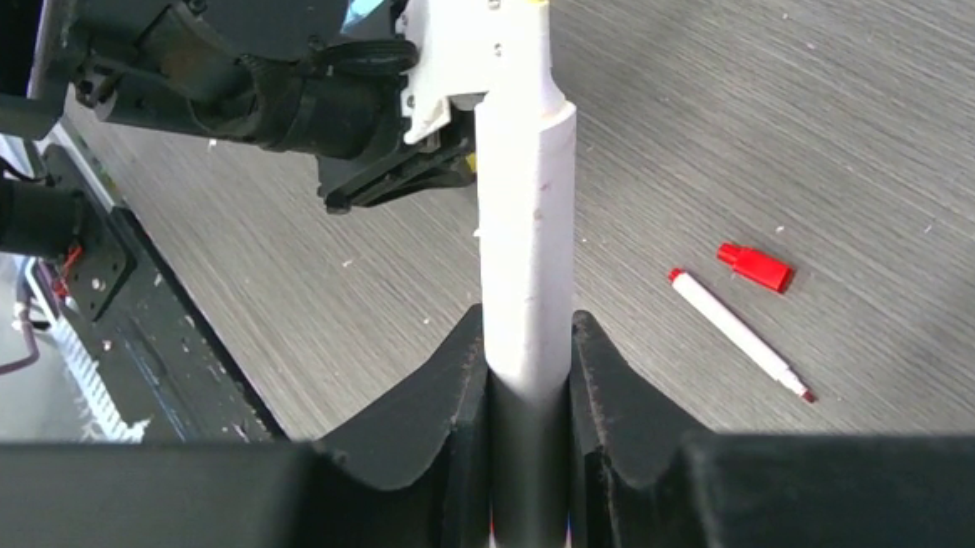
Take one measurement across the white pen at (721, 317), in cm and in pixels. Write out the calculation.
True size ~ 8.7 cm
Opposite edges: (670, 272), (814, 401)
Size in the image = sqrt((814 - 670)**2 + (401 - 272)**2) = 193 px
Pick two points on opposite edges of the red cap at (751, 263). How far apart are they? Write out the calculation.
True size ~ 3.4 cm
Opposite edges: (719, 248), (787, 280)
Size in the image = sqrt((787 - 719)**2 + (280 - 248)**2) = 75 px
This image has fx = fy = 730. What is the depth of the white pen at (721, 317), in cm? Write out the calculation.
Depth = focal length * true size / size in the image = 730 * 8.7 / 193 = 32.9 cm
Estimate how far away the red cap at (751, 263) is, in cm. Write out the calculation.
Depth = focal length * true size / size in the image = 730 * 3.4 / 75 = 33.1 cm
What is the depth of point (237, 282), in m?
0.53
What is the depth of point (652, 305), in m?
0.37
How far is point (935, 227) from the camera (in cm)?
31.0
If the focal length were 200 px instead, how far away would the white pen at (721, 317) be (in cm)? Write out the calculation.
Depth = focal length * true size / size in the image = 200 * 8.7 / 193 = 9.0 cm
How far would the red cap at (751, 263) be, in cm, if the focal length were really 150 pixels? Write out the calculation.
Depth = focal length * true size / size in the image = 150 * 3.4 / 75 = 6.8 cm
